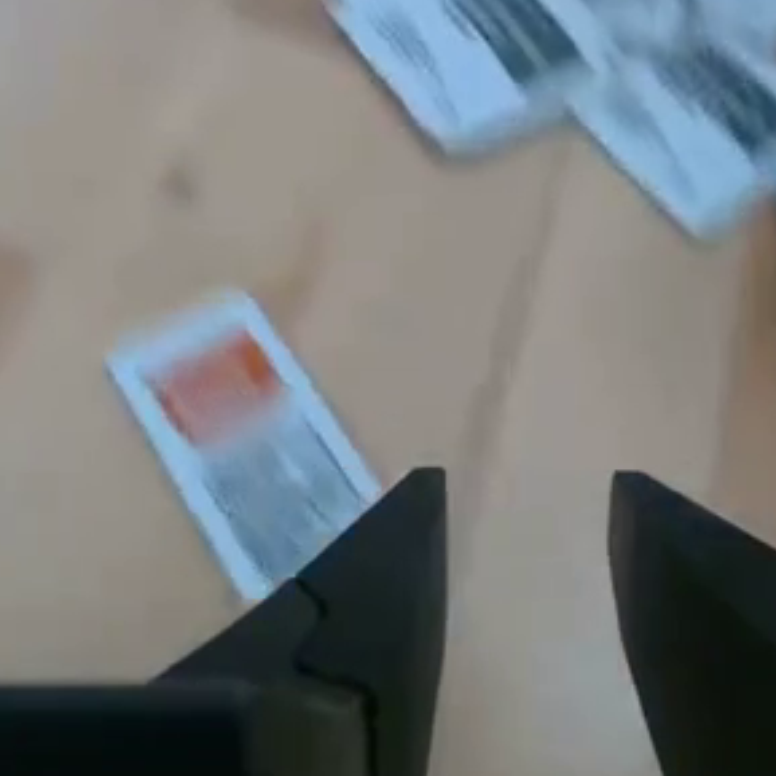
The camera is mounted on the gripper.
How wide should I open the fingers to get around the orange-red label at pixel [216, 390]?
2.1 cm
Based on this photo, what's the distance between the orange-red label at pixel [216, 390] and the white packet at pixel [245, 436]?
1.1 cm
